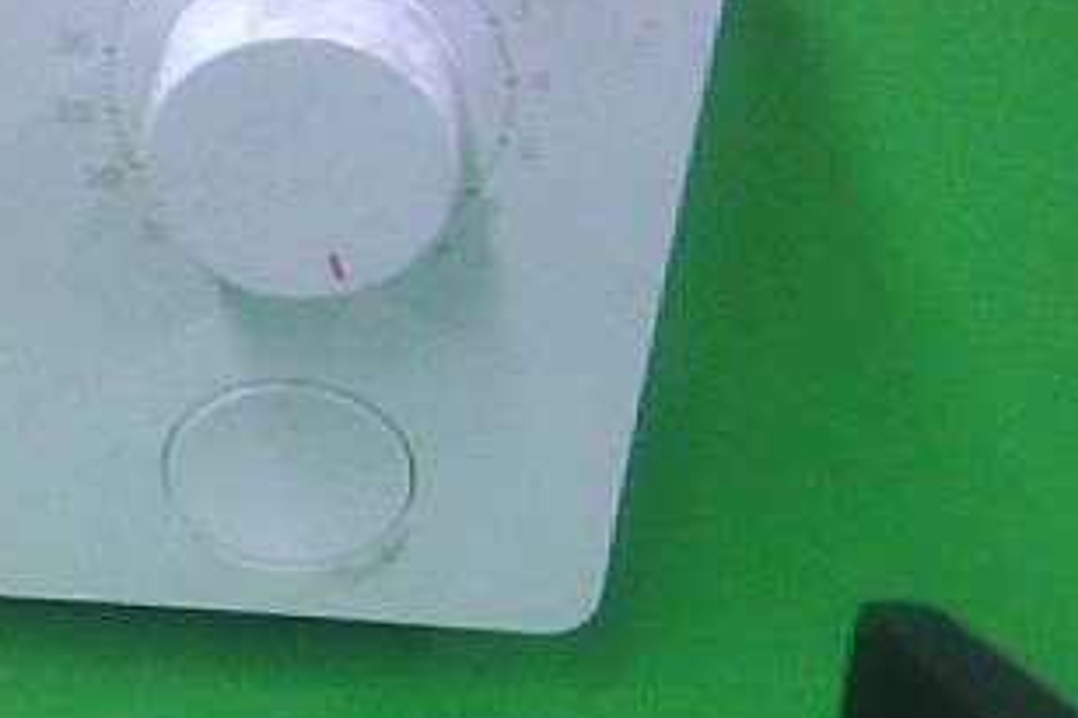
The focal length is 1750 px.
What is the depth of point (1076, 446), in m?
0.332
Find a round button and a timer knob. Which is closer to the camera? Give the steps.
Round button: at (285, 471), depth ≈ 24.3 cm
Timer knob: at (309, 127), depth ≈ 19.3 cm
Comparison: 19.3 < 24.3
Answer: timer knob
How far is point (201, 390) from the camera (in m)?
0.235
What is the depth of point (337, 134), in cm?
19.3
